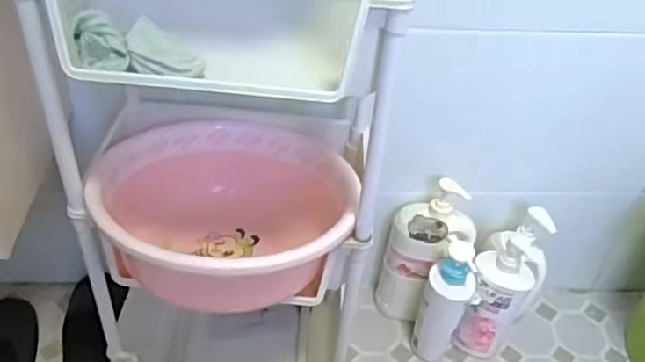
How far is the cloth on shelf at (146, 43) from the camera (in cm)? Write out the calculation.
Edges: (76, 48), (204, 59)
Physical span ~ 11.6 cm
Apparent span = sqrt((204 - 76)**2 + (59 - 48)**2) = 128 px
Focal length ~ 610 px
Distance from the camera = focal length * physical span / apparent span = 610 * 11.6 / 128 = 55.3 cm
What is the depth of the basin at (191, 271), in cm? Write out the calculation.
Edges: (83, 194), (361, 194)
Physical span ~ 33.2 cm
Apparent span = 361 - 83 = 278 px
Distance from the camera = focal length * physical span / apparent span = 610 * 33.2 / 278 = 72.8 cm
